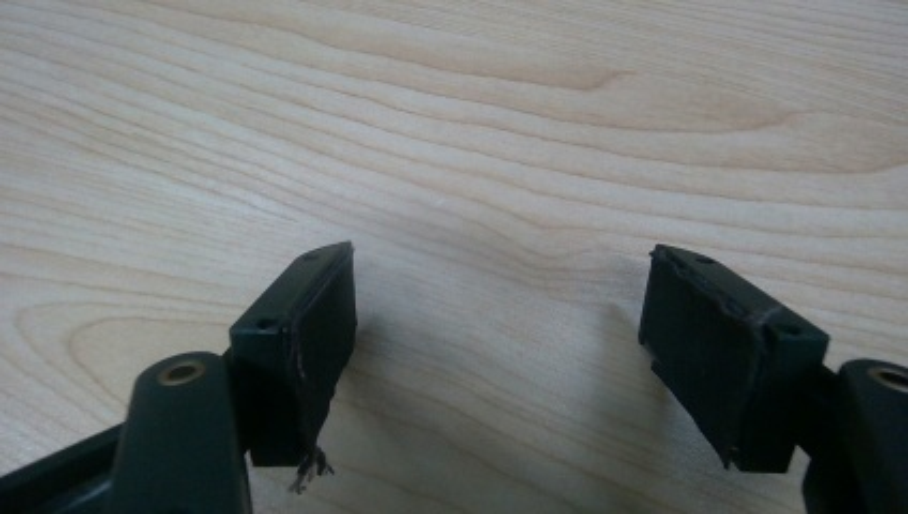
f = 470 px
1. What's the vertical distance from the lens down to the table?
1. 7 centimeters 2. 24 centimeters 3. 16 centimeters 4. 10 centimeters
4
